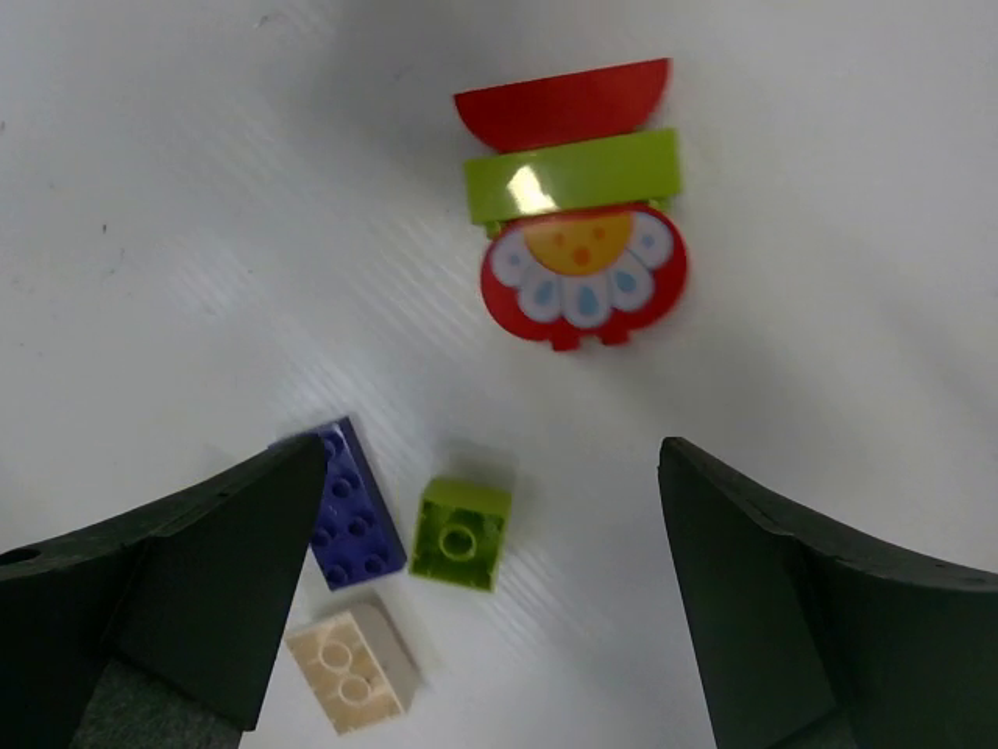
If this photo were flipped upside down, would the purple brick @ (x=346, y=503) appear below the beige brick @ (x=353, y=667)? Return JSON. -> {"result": "yes"}
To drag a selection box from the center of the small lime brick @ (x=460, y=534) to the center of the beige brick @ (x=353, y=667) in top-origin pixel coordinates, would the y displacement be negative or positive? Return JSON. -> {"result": "positive"}
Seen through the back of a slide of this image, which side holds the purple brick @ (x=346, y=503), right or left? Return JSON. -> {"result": "right"}
